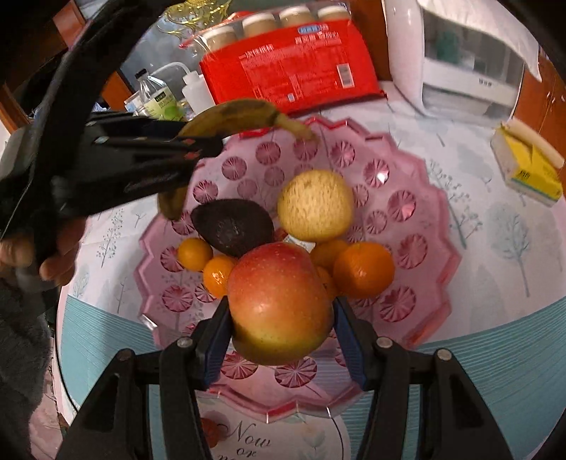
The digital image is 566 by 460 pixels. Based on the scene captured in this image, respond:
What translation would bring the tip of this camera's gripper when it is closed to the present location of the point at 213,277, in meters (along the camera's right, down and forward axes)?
(-0.060, -0.008, 0.043)

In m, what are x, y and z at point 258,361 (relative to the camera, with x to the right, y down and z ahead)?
(-0.013, 0.060, 0.098)

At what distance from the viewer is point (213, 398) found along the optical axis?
0.165 m

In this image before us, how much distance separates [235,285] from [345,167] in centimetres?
16.7

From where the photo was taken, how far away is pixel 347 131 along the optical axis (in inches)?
7.57

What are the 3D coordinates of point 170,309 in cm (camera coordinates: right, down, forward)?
(-9.9, 5.7, 16.3)

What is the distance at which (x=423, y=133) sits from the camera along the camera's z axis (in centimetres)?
24.8

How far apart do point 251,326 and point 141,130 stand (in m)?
0.167

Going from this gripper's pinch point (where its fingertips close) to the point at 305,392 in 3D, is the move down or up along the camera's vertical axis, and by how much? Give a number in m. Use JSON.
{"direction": "down", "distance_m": 0.051}

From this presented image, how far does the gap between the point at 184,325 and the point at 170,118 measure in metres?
0.468

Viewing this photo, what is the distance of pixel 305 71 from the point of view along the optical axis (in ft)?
0.836

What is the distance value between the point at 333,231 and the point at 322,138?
0.374 feet

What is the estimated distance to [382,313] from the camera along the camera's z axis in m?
0.134

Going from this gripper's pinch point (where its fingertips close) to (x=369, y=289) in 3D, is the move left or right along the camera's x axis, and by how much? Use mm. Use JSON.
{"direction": "right", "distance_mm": 56}

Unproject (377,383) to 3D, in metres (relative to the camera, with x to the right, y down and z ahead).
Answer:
(0.034, 0.051, 0.061)

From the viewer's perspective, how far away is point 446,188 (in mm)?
202

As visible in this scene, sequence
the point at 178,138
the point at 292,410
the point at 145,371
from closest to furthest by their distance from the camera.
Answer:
the point at 145,371, the point at 292,410, the point at 178,138

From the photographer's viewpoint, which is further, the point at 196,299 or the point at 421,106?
the point at 421,106

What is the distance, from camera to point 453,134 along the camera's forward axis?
0.235 metres

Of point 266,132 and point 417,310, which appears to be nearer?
point 417,310

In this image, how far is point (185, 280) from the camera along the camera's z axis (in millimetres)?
191

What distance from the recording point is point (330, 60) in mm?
244

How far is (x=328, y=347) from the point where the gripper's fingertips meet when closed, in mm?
50

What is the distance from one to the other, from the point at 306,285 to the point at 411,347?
0.072m

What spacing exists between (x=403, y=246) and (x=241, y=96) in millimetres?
307

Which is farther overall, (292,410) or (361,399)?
(361,399)

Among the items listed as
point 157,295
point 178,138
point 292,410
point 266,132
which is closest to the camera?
point 292,410
